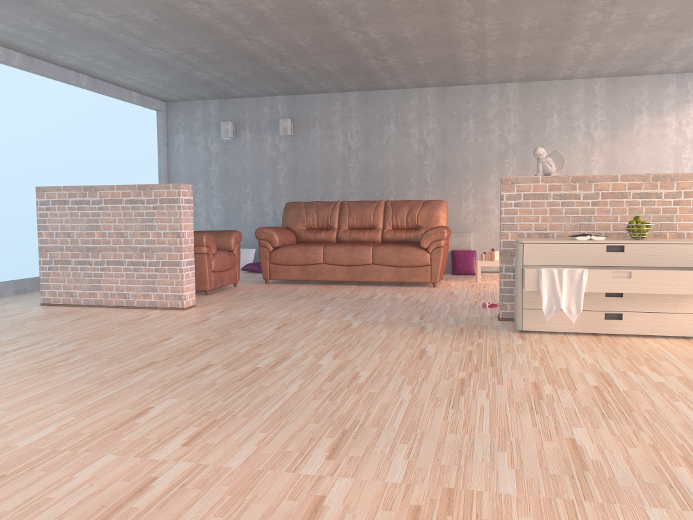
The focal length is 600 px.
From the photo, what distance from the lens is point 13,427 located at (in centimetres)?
227

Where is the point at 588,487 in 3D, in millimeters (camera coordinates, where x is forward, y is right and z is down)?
(1739, 701, 658)

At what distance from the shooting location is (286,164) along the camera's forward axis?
8.55 m

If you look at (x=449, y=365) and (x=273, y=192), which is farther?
(x=273, y=192)

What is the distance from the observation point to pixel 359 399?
8.44 ft

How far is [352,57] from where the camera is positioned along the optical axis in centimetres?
646

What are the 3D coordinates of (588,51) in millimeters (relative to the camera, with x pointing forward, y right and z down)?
(6284, 2533, -2179)

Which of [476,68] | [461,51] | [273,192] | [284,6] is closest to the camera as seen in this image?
[284,6]

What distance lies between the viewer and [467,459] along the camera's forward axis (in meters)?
1.94

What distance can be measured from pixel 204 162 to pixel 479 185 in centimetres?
398

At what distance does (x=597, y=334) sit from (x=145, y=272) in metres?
3.56

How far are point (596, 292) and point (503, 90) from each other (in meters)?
4.64

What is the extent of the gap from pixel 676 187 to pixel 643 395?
2075 millimetres

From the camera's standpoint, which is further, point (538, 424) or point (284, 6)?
point (284, 6)

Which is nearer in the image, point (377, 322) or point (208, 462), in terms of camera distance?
point (208, 462)

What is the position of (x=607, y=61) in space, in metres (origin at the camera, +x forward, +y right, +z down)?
(6.71, 2.92, -2.21)

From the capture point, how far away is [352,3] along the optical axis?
15.7 feet

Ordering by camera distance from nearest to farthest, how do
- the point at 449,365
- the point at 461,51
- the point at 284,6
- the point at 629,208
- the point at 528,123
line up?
the point at 449,365, the point at 629,208, the point at 284,6, the point at 461,51, the point at 528,123

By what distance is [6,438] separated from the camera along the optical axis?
84.9 inches

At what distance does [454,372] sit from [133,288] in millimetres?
3202

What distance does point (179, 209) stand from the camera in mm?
4981

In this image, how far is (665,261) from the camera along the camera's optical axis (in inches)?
147

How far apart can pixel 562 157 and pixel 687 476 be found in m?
2.89
